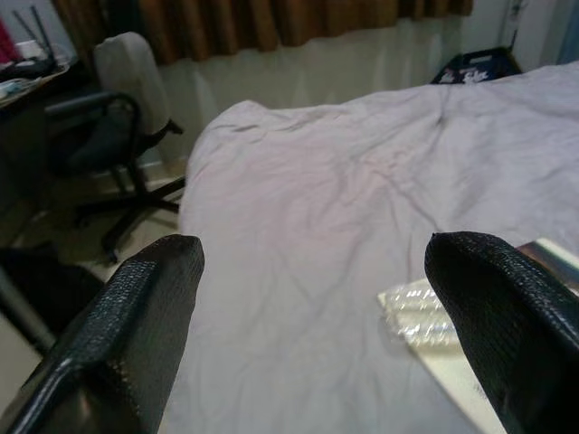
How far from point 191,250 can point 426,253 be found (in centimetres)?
6.6

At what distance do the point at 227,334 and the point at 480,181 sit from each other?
0.527 m

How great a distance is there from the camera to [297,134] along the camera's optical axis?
91.7 centimetres

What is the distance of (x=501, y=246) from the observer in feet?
0.259

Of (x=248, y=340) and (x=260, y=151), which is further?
(x=260, y=151)

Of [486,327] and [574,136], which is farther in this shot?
[574,136]

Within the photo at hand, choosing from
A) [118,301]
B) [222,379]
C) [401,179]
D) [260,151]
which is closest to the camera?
[118,301]

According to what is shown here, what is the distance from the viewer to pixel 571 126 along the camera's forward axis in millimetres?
822

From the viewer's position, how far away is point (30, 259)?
0.949 m

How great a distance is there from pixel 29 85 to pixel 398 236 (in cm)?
116.6

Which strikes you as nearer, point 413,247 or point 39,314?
point 413,247

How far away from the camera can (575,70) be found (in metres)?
1.091

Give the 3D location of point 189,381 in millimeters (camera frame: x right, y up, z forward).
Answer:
(-114, -186, 407)

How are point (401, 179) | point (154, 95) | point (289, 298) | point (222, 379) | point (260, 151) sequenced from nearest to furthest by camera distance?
point (222, 379) < point (289, 298) < point (401, 179) < point (260, 151) < point (154, 95)

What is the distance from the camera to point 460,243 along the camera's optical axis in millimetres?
87

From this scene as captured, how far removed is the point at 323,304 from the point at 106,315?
420 millimetres

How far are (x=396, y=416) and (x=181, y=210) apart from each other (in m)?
0.541

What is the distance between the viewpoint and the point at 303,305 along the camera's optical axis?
46.7 cm

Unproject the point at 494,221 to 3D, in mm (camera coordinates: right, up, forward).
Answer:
(322, -8, 568)

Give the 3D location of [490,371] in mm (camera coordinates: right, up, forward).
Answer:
(42, -32, 75)

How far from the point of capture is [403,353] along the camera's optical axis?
393mm

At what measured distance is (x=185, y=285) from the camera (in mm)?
88

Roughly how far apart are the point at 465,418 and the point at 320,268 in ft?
0.815
